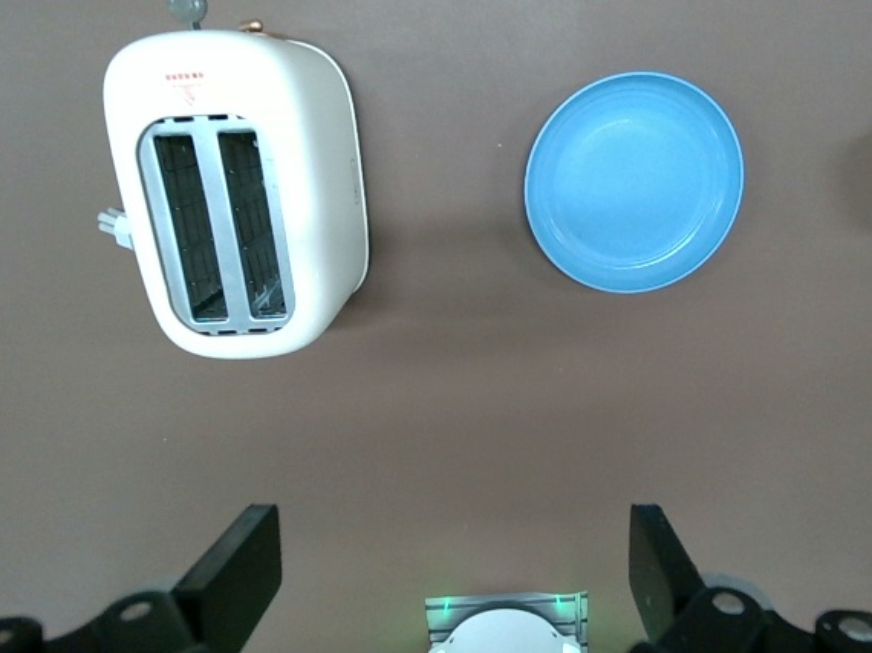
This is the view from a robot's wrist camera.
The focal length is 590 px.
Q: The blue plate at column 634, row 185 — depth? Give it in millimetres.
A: about 552 mm
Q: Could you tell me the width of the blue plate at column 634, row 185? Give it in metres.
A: about 0.197 m
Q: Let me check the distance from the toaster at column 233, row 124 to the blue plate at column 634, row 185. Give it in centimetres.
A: about 34.4 cm
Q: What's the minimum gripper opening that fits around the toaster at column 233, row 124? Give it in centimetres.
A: about 18.4 cm
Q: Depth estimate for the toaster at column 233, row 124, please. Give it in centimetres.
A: about 37.8 cm
